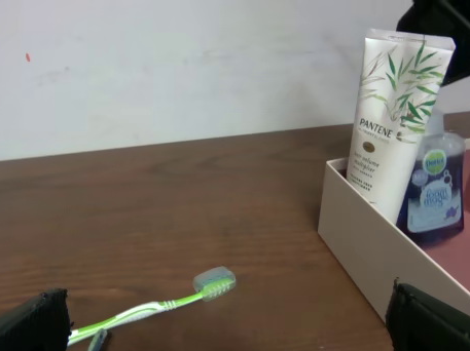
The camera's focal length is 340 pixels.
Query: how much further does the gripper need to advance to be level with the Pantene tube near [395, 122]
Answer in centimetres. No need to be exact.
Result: Approximately 18 centimetres
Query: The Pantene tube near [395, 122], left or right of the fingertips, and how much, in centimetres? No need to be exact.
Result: Right by 14 centimetres
